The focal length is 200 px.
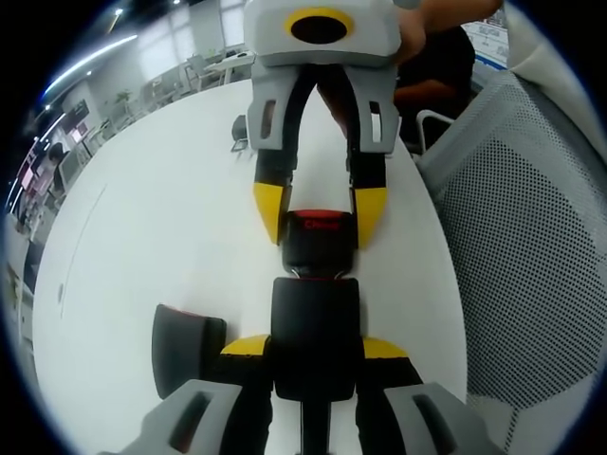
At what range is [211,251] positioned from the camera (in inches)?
6.25

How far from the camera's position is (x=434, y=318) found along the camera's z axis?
0.423ft

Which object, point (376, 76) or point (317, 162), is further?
point (317, 162)

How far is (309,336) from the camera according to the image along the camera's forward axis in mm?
96

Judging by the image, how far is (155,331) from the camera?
0.099 meters

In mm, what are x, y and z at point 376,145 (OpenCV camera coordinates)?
(37, -57, 107)

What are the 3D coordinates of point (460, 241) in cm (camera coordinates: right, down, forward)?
(15.1, 0.1, 16.8)

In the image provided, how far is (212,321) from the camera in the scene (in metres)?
0.115

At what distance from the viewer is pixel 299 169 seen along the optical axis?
0.674 ft

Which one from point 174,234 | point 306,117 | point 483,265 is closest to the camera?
point 483,265

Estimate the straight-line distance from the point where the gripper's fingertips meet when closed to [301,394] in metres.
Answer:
0.041

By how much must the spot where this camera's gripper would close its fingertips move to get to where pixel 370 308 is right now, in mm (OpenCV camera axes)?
(38, -9, 21)

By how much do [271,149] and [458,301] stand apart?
0.615 feet

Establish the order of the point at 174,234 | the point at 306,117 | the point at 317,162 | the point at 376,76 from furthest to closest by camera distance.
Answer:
the point at 306,117
the point at 317,162
the point at 174,234
the point at 376,76

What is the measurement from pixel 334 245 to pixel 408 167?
6.10 inches

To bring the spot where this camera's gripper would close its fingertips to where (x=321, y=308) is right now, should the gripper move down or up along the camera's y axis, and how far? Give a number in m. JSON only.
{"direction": "up", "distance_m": 0.023}

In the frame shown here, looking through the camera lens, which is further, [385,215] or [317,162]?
[317,162]

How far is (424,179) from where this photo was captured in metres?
0.215

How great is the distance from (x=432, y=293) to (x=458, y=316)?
34 mm

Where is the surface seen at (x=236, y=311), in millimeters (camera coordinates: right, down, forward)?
(-57, 52, 135)

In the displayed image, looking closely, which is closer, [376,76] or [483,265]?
[376,76]

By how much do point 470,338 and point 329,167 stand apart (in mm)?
227

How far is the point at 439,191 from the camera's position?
0.644 feet

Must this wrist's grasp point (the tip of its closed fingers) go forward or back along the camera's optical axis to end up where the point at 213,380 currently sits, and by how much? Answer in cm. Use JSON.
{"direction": "back", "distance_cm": 5.9}

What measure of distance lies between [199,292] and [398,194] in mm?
205

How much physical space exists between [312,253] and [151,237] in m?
0.178

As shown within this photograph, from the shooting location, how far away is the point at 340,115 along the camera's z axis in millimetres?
127
